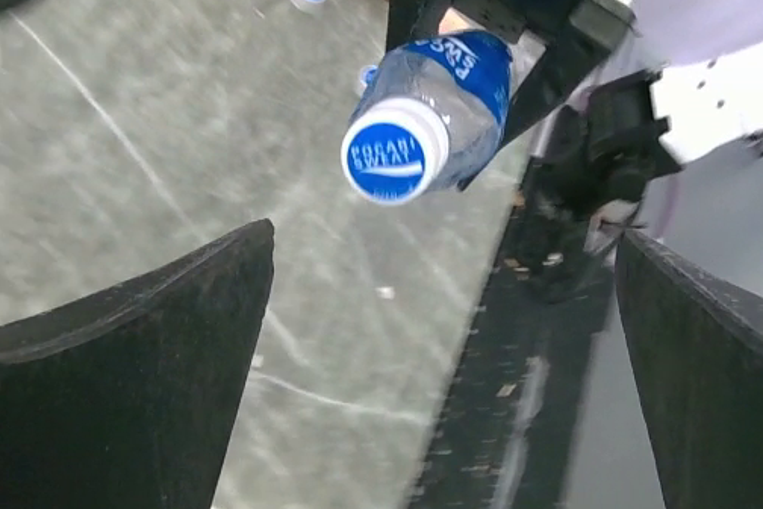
[request] What is the separation between the fingertips and the bottle cap located at column 397, row 146? Give it in cm.
[reply] 4 cm
[request] Along the approach vector, what's the offset from the TCP to the blue-labelled bottle? Give it in cm.
[reply] 6 cm
